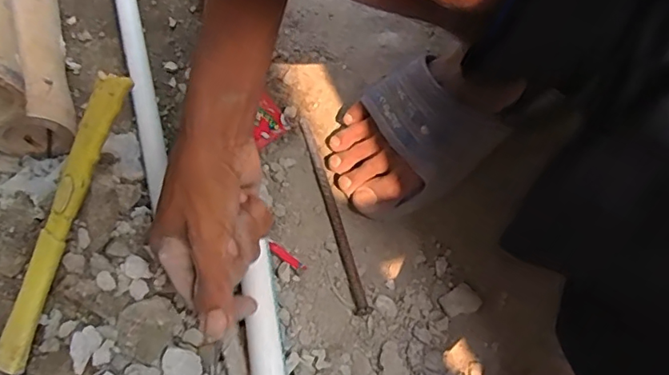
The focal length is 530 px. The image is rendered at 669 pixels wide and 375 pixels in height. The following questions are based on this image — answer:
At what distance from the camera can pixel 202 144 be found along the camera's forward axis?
33.4cm

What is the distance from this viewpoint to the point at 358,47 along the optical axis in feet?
1.902

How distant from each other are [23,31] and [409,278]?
0.394 meters

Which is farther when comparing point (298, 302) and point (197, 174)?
point (298, 302)

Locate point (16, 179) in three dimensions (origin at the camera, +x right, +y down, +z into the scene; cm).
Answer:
(-27.1, -0.7, 42.9)

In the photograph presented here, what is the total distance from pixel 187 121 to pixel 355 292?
0.208m

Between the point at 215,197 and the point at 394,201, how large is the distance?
198 millimetres

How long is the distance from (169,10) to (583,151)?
0.438 m

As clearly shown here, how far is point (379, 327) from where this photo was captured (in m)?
0.448

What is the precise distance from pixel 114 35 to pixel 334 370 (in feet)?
1.330

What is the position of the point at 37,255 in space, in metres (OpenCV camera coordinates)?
(-0.219, 0.050, 0.373)

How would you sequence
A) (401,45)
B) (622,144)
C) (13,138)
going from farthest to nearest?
1. (401,45)
2. (13,138)
3. (622,144)

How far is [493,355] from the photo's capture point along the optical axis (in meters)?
0.447

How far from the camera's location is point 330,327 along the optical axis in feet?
1.469

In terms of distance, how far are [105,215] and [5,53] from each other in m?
0.139

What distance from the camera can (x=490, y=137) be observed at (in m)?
0.485

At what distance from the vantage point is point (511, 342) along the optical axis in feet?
1.481

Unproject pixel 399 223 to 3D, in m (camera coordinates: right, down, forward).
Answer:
(0.058, 0.033, 0.493)

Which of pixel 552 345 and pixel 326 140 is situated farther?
pixel 326 140

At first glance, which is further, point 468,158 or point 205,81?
point 468,158

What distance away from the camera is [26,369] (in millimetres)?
377

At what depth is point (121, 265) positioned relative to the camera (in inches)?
16.23

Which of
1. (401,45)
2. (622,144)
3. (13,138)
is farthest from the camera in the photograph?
(401,45)
